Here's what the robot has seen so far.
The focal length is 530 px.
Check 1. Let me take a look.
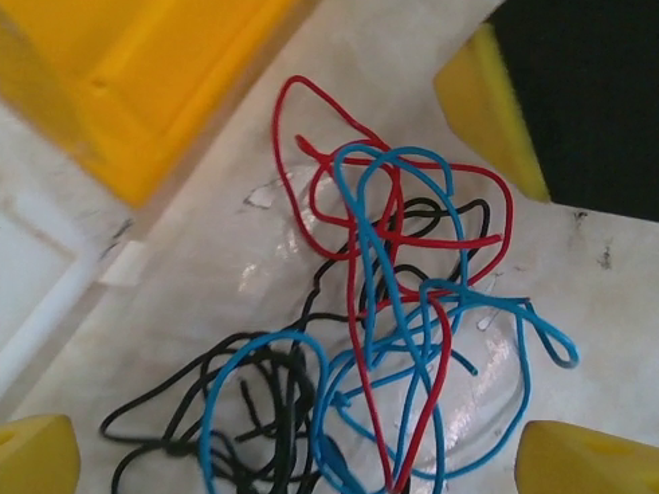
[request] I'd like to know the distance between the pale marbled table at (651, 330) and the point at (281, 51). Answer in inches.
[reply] 5.8 inches.
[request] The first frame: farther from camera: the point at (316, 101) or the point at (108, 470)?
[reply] The point at (316, 101).
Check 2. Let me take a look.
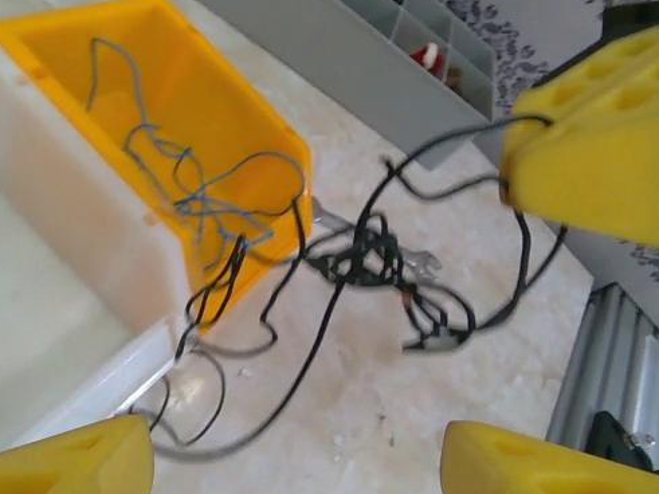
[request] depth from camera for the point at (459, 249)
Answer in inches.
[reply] 20.2 inches.
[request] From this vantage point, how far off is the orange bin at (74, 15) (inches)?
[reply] 10.7 inches.
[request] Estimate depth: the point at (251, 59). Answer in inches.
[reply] 18.7 inches.
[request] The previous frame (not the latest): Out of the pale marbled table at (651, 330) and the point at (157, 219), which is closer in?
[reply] The point at (157, 219).
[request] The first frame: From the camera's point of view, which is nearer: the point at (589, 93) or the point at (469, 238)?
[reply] The point at (589, 93).
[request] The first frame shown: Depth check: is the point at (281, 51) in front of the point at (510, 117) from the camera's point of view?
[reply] Nope.
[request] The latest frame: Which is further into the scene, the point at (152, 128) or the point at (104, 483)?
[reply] The point at (152, 128).
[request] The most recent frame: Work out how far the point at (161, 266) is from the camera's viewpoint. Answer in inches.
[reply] 9.6 inches.
